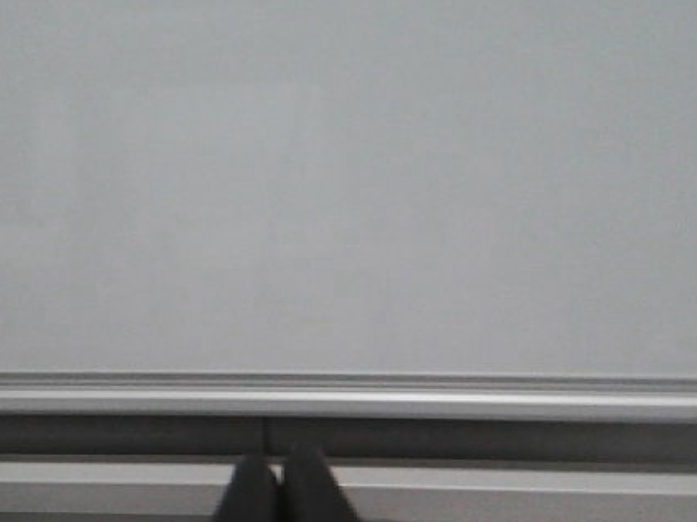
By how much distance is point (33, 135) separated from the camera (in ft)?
0.960

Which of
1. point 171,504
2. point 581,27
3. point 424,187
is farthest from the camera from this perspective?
point 171,504

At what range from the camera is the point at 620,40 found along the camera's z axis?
0.277 m

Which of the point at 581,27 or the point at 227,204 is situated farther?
the point at 227,204

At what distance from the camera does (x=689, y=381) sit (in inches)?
12.79

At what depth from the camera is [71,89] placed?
0.286 meters

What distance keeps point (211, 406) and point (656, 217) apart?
184mm

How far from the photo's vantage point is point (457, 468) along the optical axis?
13.86 inches

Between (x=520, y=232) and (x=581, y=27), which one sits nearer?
(x=581, y=27)

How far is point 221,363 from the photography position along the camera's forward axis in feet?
1.070

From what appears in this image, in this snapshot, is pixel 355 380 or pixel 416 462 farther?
pixel 416 462

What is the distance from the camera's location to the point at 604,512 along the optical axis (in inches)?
13.63

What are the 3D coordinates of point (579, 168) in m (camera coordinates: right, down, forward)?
(0.081, -0.032, 0.293)

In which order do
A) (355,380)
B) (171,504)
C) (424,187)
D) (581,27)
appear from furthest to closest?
1. (171,504)
2. (355,380)
3. (424,187)
4. (581,27)

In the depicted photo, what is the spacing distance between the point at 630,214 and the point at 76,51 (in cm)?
20.5

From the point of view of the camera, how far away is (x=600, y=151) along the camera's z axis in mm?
291

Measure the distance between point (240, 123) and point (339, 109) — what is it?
3.6 cm

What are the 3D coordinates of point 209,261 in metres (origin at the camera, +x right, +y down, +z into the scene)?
(-0.054, 0.000, 0.310)

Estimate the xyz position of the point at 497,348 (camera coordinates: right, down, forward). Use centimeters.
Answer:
(5.8, 3.5, 32.1)

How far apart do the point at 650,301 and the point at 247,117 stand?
164mm

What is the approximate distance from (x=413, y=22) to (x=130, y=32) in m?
0.097

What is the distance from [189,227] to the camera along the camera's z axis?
30.5 centimetres

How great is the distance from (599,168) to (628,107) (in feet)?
0.072
